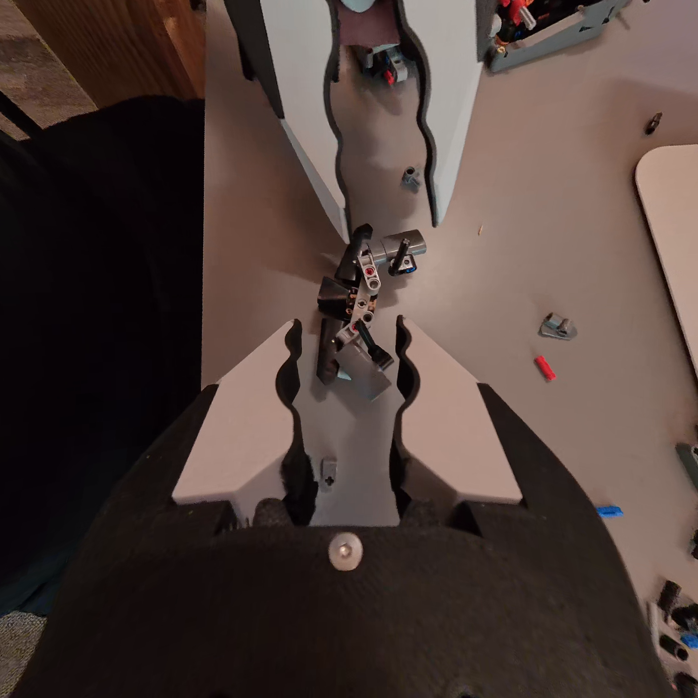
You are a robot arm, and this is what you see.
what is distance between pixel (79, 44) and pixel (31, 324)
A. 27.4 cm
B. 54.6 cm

B.

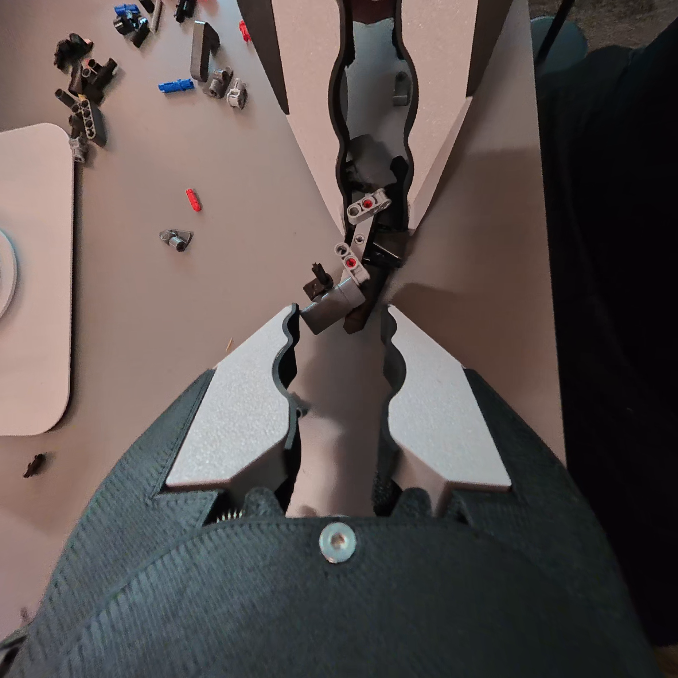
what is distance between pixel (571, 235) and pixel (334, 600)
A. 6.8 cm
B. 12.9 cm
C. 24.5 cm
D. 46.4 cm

C.

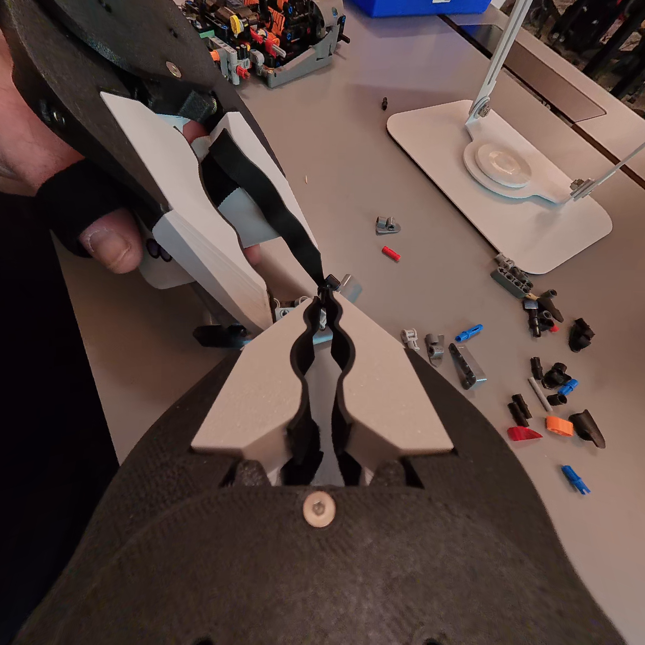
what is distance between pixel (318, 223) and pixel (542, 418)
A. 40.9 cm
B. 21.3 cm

B.

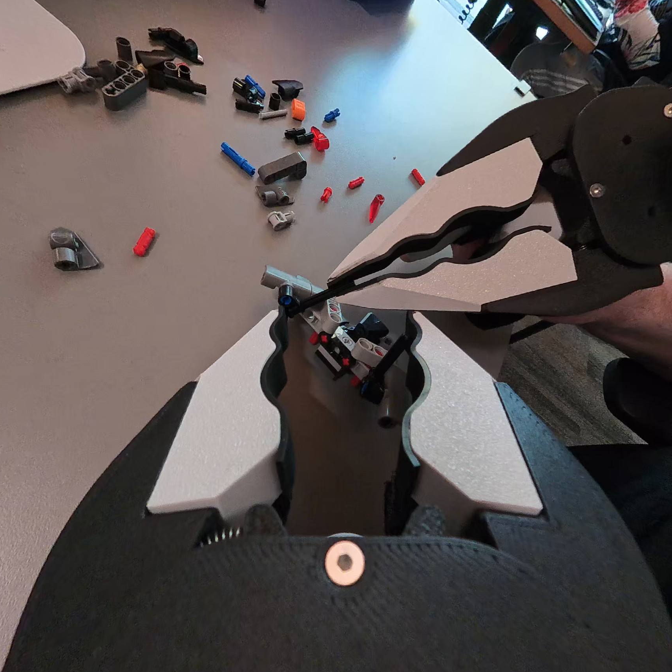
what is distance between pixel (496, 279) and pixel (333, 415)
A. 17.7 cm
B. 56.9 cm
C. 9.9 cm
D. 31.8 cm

C.

